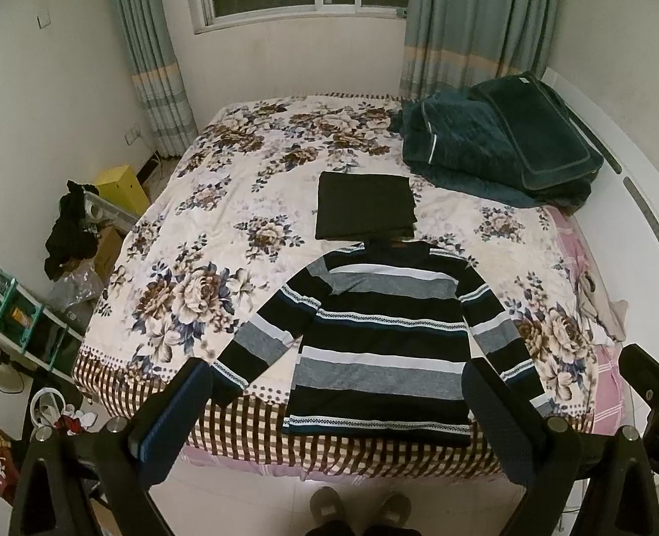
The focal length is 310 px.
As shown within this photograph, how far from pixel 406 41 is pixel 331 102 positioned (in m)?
0.649

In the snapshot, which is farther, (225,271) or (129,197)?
(129,197)

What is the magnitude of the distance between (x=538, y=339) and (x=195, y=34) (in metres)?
2.416

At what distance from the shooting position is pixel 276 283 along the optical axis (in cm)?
81.5

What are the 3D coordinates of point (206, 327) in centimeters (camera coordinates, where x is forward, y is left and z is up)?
(74.5, 32.7, -15.5)

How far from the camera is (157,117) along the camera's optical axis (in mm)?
1862

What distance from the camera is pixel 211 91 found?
1.794 meters

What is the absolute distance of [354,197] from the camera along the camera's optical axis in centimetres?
93.2

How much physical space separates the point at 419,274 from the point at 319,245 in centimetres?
29.7

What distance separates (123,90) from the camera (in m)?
1.553

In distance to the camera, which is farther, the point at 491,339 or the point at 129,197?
the point at 129,197

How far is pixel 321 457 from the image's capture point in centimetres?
58.0

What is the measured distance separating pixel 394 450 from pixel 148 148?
2.630 m

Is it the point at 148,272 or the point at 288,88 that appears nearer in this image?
the point at 148,272

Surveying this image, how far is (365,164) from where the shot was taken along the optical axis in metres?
1.088

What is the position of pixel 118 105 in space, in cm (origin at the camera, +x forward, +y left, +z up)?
(157.3, 155.1, 118.3)

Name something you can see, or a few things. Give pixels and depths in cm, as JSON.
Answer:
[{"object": "folded dark garment", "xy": [364, 207], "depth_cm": 91.0}, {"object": "striped sweater", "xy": [377, 330], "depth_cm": 72.6}, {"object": "heaped teal quilt", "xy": [496, 137], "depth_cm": 95.8}, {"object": "floral bedspread", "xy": [233, 192], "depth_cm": 103.0}]

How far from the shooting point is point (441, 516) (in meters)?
0.934
